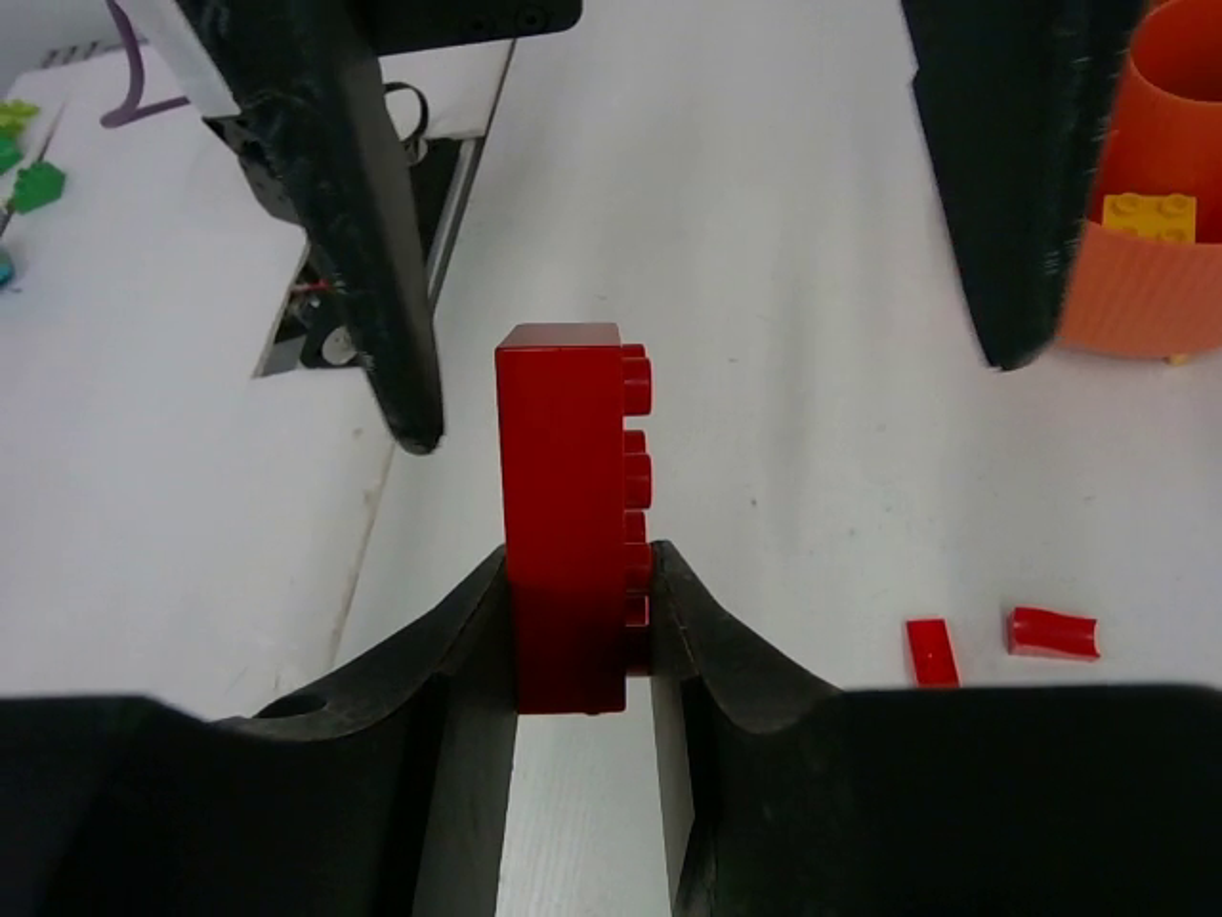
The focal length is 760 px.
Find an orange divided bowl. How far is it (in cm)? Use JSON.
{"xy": [1142, 297], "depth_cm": 29.6}
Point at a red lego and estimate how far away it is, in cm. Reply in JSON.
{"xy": [575, 472], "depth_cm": 11.9}
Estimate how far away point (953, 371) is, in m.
0.37
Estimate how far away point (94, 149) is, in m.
0.71
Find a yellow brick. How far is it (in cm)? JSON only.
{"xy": [1165, 218], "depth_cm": 28.9}
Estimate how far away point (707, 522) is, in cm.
37.5
